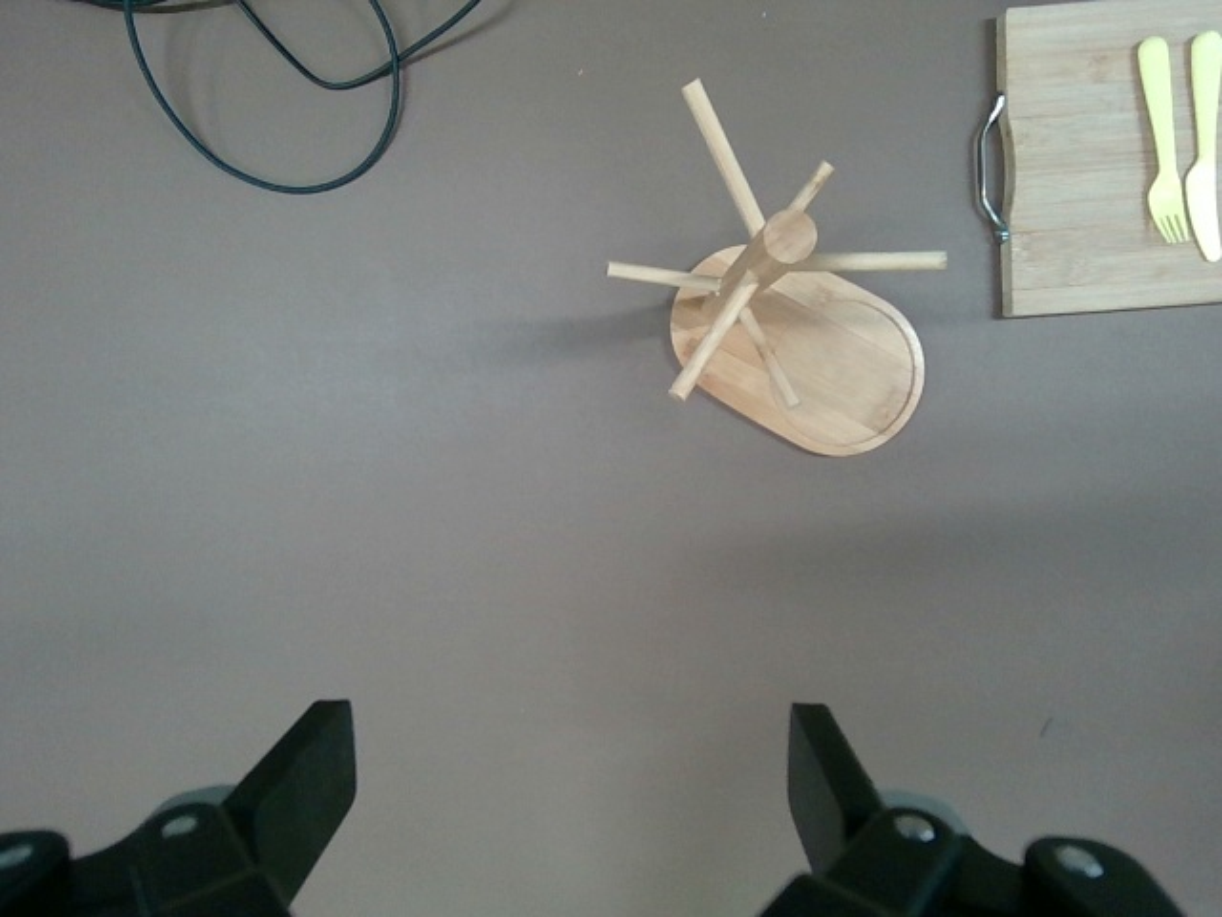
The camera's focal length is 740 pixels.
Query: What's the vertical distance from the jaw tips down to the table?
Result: roughly 47.4 cm
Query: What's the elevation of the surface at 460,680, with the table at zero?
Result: roughly 0.0 cm
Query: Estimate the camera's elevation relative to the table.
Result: roughly 63.1 cm
